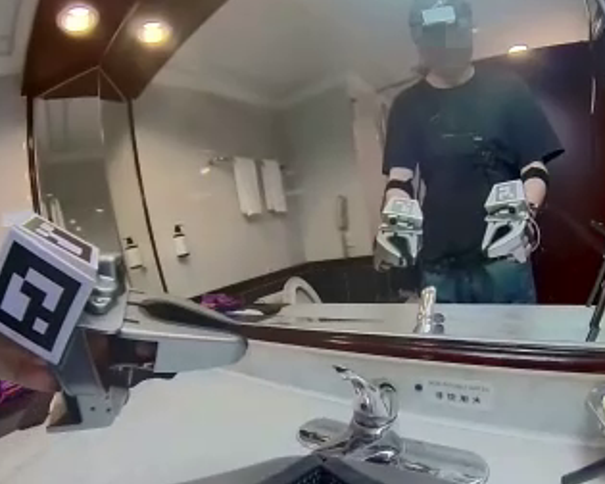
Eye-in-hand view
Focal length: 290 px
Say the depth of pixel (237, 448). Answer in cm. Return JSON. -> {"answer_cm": 36}
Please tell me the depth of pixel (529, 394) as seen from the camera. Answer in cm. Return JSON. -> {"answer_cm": 26}
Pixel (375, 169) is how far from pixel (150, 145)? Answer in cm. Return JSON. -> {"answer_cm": 145}
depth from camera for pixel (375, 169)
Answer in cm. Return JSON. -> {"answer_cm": 208}
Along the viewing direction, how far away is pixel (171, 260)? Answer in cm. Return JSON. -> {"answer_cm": 145}
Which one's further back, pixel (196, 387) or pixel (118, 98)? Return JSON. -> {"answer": "pixel (118, 98)"}
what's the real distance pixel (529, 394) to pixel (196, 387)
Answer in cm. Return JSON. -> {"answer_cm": 66}
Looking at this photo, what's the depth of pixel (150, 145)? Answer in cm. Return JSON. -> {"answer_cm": 146}
